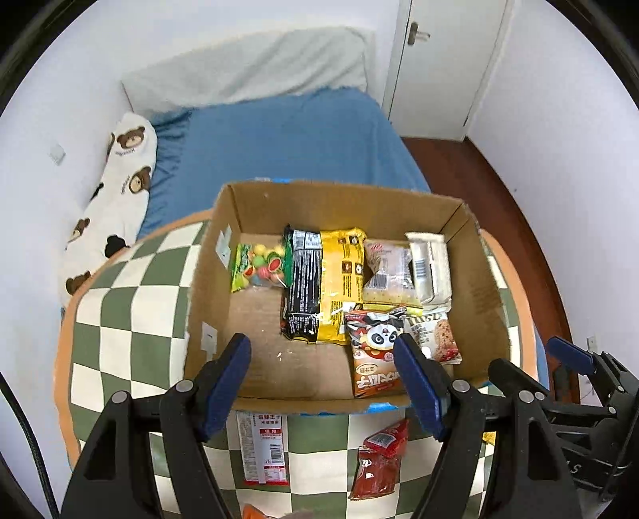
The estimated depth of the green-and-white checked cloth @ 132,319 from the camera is 11 inches.
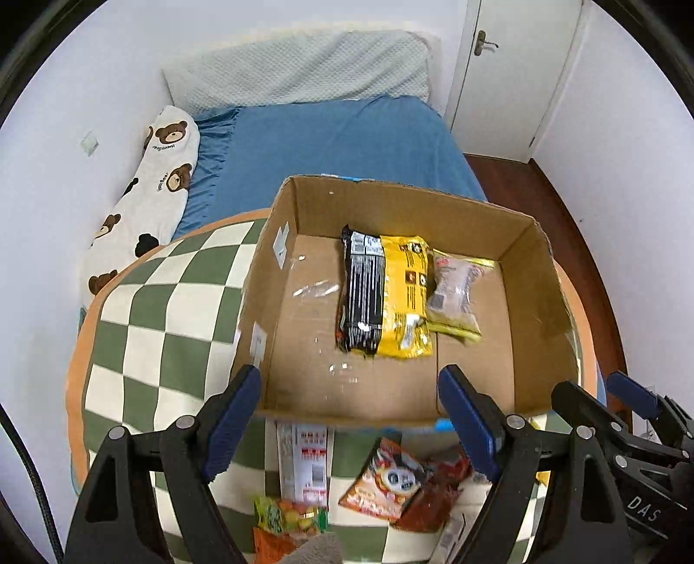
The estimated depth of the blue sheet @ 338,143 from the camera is 39 inches.
